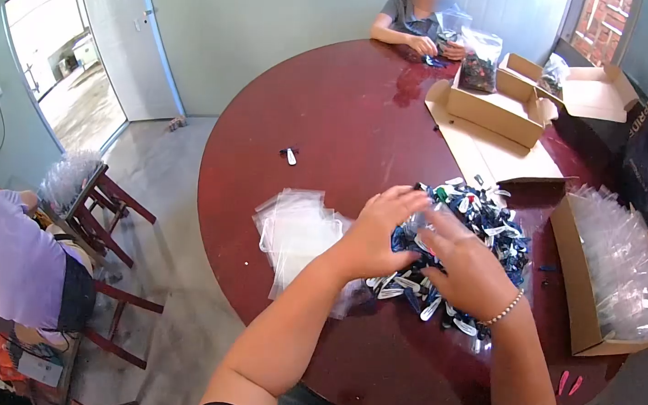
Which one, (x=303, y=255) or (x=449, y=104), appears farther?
(x=449, y=104)

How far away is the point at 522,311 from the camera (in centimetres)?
23.0

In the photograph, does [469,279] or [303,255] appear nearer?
[469,279]

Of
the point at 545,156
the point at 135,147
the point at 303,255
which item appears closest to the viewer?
the point at 303,255

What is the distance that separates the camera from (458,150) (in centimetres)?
60.8

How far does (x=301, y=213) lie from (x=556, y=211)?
1.765ft

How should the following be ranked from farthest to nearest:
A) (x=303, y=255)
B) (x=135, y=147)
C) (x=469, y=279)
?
(x=135, y=147) > (x=303, y=255) > (x=469, y=279)

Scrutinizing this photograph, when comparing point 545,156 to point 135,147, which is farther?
point 135,147

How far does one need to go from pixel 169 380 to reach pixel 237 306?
1.094m

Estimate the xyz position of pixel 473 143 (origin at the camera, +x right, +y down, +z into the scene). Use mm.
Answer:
(374, -155, 629)

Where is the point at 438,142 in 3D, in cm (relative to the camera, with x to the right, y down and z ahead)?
(27.4, -14.8, 62.8)

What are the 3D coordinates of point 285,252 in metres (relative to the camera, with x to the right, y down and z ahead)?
(-0.062, 0.080, 0.444)

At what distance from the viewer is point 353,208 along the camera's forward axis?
515 mm

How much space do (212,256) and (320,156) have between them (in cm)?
30.1

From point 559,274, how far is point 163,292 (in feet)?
5.236

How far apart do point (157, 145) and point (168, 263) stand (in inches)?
46.58

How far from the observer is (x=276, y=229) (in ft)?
1.576

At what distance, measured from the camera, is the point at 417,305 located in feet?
1.265

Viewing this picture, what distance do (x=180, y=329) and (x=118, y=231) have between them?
2.987ft

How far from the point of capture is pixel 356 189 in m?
0.545

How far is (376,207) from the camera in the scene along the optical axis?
1.192 ft

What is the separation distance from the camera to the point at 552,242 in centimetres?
44.0

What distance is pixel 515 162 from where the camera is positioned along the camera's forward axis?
1.940ft
